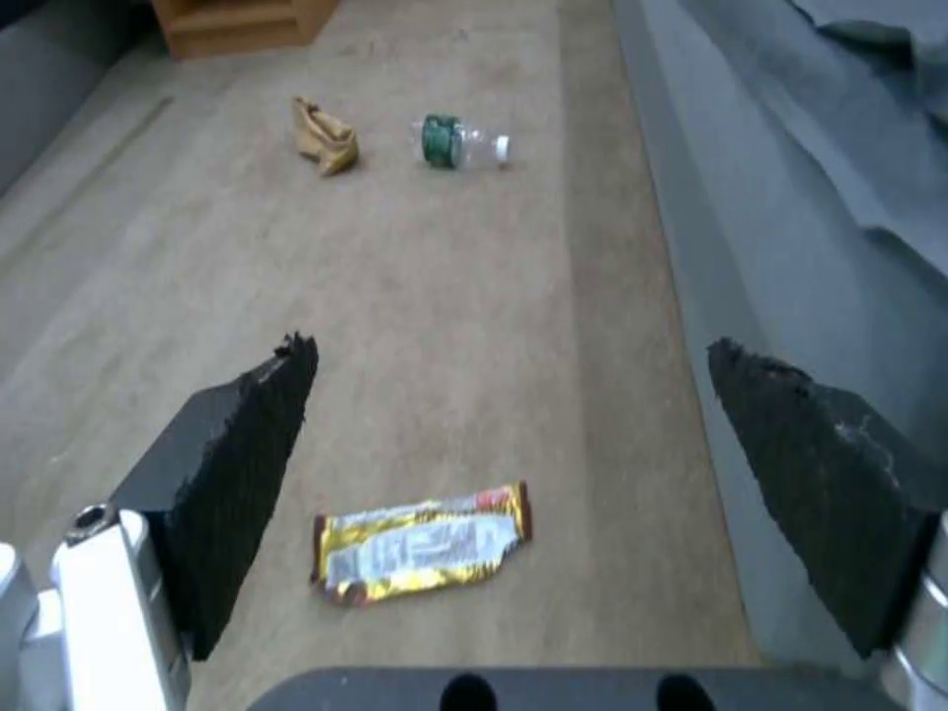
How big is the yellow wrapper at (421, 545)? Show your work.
True size ≈ 20.4 cm
Edge pixels: (314, 563), (532, 528)
Apparent size = √((532 - 314)² + (563 - 528)²) = 221 px
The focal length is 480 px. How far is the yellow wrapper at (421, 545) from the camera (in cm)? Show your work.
Depth = focal length · true size / apparent size = 480 · 20.4 / 221 = 44.3 cm
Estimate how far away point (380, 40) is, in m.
1.25
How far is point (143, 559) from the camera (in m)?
0.07
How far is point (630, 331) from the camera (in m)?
0.58
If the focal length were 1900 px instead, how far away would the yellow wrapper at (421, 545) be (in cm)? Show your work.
Depth = focal length · true size / apparent size = 1900 · 20.4 / 221 = 175.4 cm
